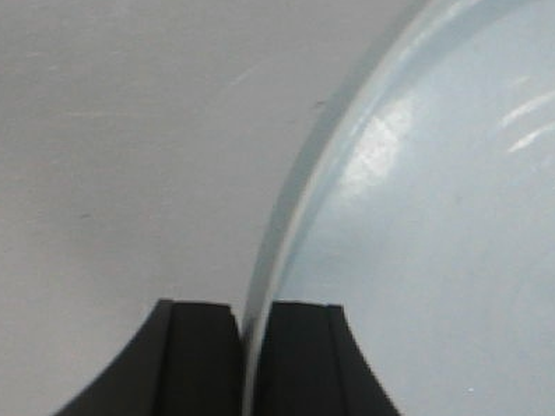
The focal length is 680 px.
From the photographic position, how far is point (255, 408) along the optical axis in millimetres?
97

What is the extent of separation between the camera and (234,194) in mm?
235

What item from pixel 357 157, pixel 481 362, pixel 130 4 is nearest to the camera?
pixel 357 157

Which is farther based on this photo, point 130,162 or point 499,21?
point 130,162

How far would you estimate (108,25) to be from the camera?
221 mm

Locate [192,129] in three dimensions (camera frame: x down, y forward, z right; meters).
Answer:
(-0.027, 0.230, -0.029)

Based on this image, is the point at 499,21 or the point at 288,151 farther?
the point at 288,151

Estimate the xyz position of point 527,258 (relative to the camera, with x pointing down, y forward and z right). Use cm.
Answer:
(1.1, 14.8, 5.3)

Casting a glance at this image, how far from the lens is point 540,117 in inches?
5.58

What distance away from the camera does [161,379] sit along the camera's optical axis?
0.298ft

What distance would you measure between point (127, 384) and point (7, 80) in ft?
0.52

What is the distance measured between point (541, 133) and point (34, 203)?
15.6 cm

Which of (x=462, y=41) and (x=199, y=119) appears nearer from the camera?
(x=462, y=41)

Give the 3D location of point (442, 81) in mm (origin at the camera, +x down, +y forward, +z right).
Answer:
(-24, 132, 31)

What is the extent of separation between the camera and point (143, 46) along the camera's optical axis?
0.22 m

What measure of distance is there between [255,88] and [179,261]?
6.5 centimetres

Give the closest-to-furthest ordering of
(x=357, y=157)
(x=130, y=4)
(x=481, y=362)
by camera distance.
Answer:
(x=357, y=157) < (x=481, y=362) < (x=130, y=4)

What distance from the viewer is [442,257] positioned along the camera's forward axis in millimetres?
141

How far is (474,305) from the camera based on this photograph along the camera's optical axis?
0.479ft

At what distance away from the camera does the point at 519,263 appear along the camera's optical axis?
148mm

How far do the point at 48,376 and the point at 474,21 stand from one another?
0.576 ft

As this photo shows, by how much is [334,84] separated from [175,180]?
0.07 m

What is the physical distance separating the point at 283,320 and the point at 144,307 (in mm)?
133
